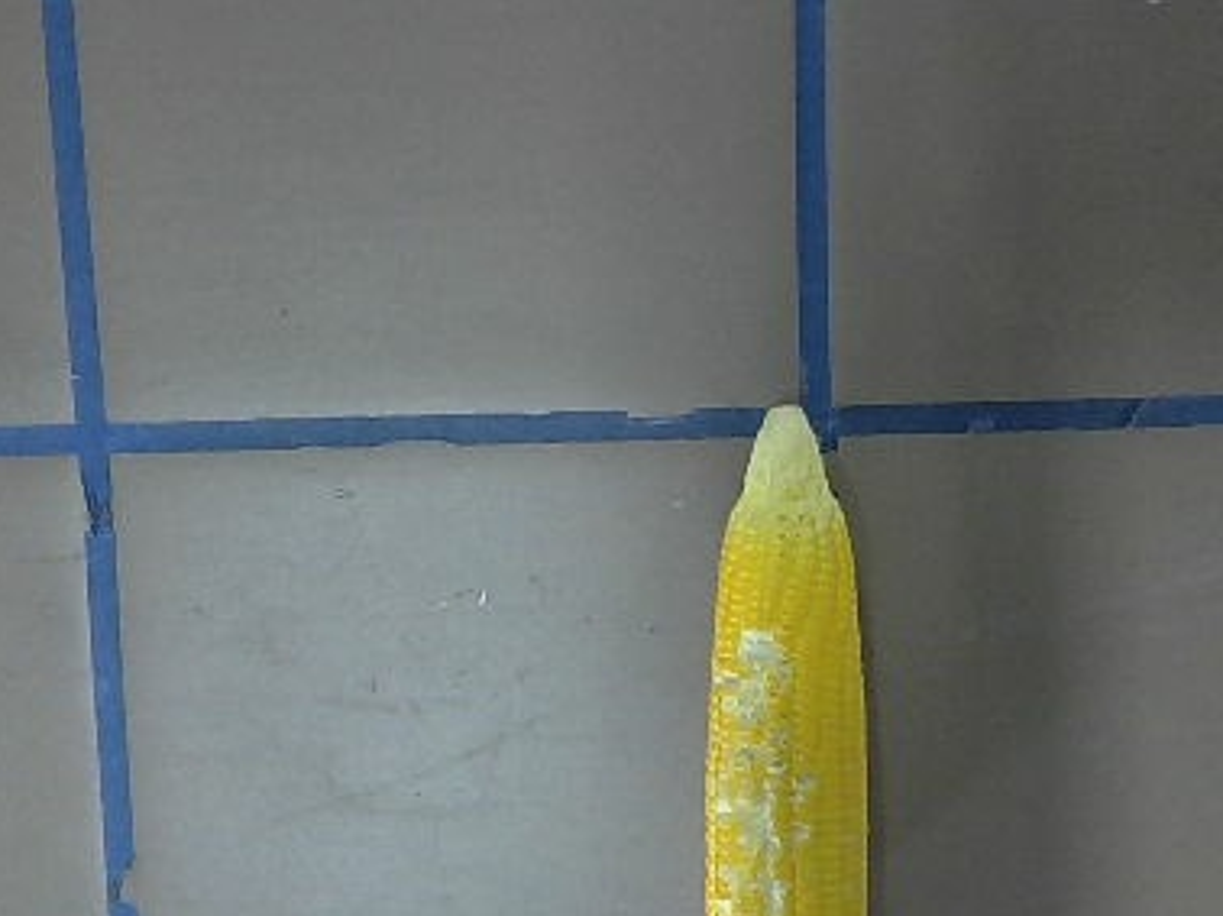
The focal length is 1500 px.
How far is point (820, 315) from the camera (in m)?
0.485
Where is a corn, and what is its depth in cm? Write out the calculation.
Pixel: (787, 765)
Endpoints: (710, 700), (862, 700)
Apparent size = 862 - 710 = 152 px
Real size ~ 4.9 cm
Distance from the camera = focal length * real size / apparent size = 1500 * 4.9 / 152 = 48.4 cm
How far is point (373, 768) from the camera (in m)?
0.503
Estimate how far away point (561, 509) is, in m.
0.493
